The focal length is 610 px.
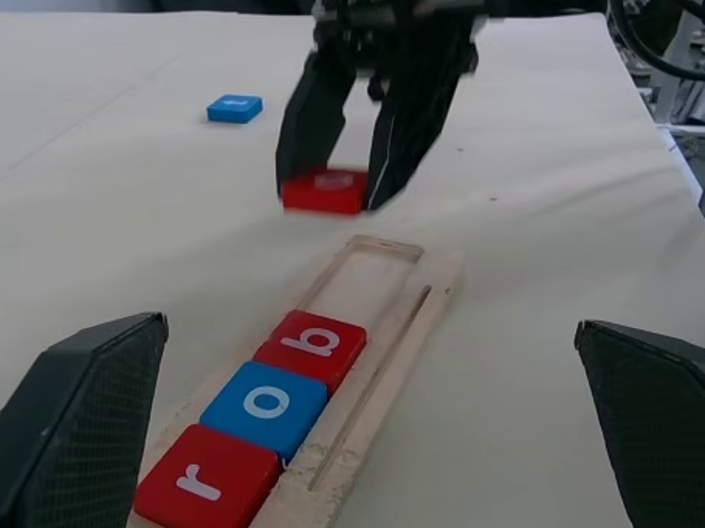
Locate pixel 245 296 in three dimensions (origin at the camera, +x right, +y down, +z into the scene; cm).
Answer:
(-4.9, 1.5, 28.0)

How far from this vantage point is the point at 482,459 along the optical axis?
0.661ft

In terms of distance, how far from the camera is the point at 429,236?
1.056 feet

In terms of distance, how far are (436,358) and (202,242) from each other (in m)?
0.144

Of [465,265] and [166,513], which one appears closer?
[166,513]

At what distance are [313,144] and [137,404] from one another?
18.6cm

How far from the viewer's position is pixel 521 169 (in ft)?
1.273

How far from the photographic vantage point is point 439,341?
25.2 centimetres

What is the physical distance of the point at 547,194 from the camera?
1.182 feet

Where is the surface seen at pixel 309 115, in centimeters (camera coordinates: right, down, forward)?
(-1.8, -6.1, 25.5)

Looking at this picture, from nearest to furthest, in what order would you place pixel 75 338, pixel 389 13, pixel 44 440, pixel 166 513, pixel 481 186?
1. pixel 44 440
2. pixel 75 338
3. pixel 166 513
4. pixel 389 13
5. pixel 481 186

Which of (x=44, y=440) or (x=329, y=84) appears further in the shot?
(x=329, y=84)

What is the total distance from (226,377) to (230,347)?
1.9cm

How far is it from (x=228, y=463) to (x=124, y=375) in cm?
11.3

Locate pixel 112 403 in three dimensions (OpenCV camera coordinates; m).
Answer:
(-0.031, 0.018, 0.076)

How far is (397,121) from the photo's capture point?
22.7 centimetres

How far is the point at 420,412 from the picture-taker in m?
0.220

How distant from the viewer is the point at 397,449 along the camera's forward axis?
206 mm

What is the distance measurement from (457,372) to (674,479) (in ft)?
0.535

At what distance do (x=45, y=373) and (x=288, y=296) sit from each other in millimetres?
206

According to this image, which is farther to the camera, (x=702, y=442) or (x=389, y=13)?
(x=389, y=13)

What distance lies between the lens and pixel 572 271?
0.966 ft

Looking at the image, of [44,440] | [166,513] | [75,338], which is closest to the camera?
[44,440]
